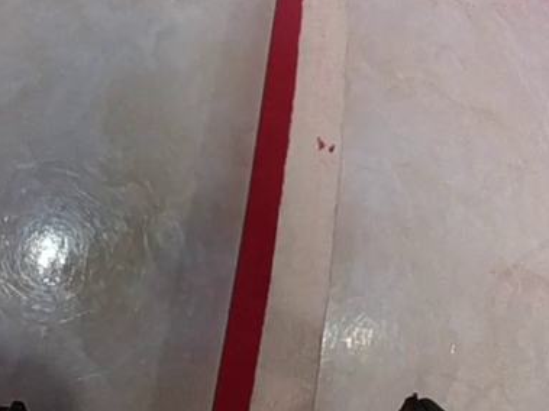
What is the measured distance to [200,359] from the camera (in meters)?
0.117

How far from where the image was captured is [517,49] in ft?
0.725

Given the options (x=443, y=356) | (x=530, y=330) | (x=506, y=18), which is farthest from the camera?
(x=506, y=18)

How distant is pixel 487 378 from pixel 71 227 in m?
0.139

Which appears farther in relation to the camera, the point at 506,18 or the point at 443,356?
the point at 506,18

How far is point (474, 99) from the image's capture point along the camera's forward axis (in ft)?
0.628

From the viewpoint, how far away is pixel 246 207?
13.3 cm

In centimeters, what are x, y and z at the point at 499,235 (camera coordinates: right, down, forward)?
(8.3, 1.1, 17.7)

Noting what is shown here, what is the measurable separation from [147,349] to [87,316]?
16mm

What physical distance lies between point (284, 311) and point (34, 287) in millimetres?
56

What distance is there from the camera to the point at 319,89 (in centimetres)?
14.3

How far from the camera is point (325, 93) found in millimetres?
143

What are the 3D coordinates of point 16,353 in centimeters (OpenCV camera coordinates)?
(-5.5, 3.3, 9.8)

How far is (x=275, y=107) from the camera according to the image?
14.0cm

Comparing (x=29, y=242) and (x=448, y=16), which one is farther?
(x=448, y=16)

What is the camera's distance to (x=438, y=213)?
0.165m

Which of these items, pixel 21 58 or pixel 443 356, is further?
pixel 443 356

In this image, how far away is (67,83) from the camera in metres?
0.118

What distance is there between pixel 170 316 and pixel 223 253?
2.1 cm

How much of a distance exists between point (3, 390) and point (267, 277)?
64 mm

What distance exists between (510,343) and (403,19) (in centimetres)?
12.6

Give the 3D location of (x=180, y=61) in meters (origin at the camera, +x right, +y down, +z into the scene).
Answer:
(-0.025, -0.039, 0.135)

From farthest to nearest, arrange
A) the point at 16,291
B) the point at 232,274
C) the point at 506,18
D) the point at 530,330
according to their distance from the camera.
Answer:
the point at 506,18, the point at 530,330, the point at 232,274, the point at 16,291
